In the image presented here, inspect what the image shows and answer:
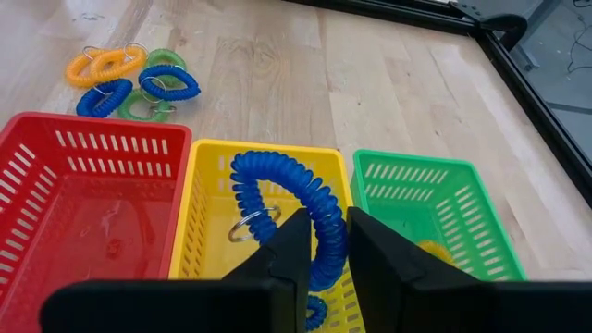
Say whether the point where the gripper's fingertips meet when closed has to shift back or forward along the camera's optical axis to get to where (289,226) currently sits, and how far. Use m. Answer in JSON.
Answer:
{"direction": "back", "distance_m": 0.022}

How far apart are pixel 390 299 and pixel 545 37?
12.273 feet

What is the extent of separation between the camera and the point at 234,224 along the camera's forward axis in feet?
0.770

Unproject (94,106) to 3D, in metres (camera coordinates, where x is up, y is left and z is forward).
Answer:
(0.057, 0.185, 0.270)

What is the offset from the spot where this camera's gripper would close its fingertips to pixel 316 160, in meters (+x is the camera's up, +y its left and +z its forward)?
(0.025, -0.003, 0.120)

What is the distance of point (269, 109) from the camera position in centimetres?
32.2

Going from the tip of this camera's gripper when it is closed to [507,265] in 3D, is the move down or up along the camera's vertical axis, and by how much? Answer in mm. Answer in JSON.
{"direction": "down", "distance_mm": 49}

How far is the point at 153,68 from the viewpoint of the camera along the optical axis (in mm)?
290

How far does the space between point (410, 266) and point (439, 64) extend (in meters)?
0.470

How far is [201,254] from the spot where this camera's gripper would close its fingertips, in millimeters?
134

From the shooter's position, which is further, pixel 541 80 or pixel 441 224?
pixel 541 80

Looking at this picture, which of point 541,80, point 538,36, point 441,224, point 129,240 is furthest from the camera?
point 538,36

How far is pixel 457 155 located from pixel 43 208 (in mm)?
386

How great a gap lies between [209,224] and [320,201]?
151 millimetres

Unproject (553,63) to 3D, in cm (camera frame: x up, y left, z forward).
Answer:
(88.9, -213.8, 249.6)

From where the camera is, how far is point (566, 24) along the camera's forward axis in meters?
3.064

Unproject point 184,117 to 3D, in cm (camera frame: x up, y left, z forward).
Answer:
(5.0, 11.1, 29.1)

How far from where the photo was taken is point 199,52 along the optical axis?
0.354 m

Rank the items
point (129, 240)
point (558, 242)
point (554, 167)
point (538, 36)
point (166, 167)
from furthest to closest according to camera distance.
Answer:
point (538, 36), point (554, 167), point (558, 242), point (166, 167), point (129, 240)

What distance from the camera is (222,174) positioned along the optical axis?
231 millimetres

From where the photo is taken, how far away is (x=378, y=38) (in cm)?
46.1

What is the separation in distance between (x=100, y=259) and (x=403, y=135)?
308 millimetres

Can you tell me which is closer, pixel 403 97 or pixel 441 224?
pixel 441 224

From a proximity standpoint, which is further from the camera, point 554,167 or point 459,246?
point 554,167

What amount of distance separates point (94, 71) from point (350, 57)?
0.301m

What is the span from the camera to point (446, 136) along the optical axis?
35.7 centimetres

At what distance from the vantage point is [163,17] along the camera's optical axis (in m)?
0.379
